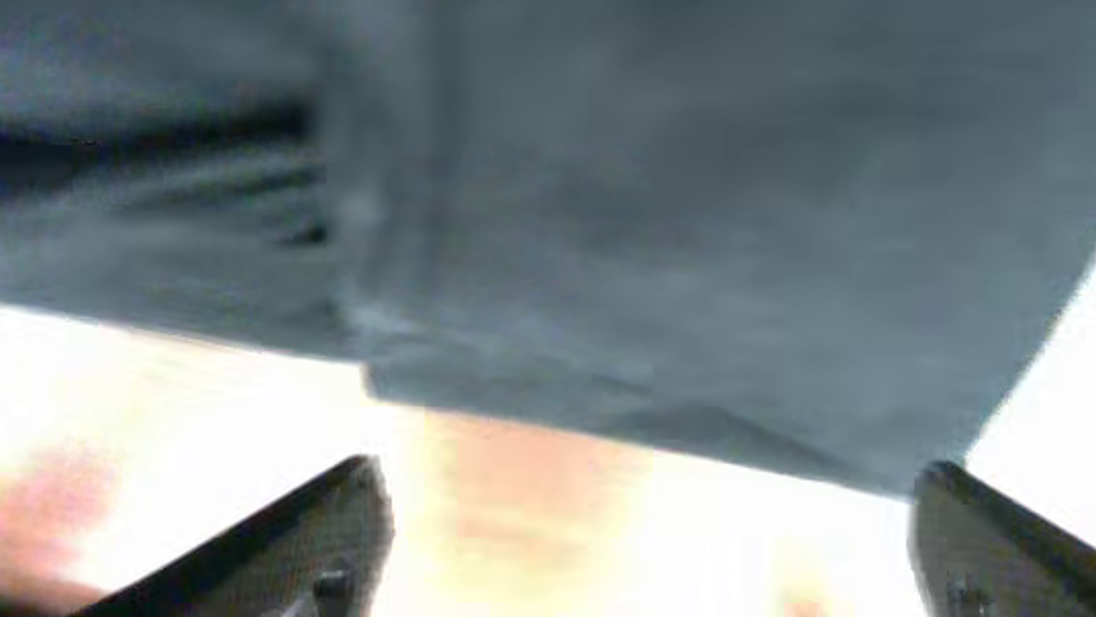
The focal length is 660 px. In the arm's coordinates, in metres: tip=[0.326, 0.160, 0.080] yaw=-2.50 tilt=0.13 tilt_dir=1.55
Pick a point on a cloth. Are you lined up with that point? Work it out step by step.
Cloth: pixel (660, 158)
Where the gripper would land: (677, 205)
Error right in the image ~ -0.004 m
Error up in the image ~ 0.013 m
Image right, in the arm's axes = (cos(yaw), sin(yaw)) = (cos(-2.50), sin(-2.50)) = (-0.801, -0.598)
Image up, in the arm's axes = (-sin(yaw), cos(yaw)) = (0.598, -0.801)
Move = error right * image right + error up * image up = -0.004 * (-0.801, -0.598) + 0.013 * (0.598, -0.801) = (0.011, -0.008) m
Goal = tip + move = (0.326, 0.160) + (0.011, -0.008) = (0.337, 0.152) m
Length of the move = sqrt(0.011**2 + (-0.008)**2) = 0.014 m
Lined up (within 0.02 m)? 0.014 < 0.02, so yes
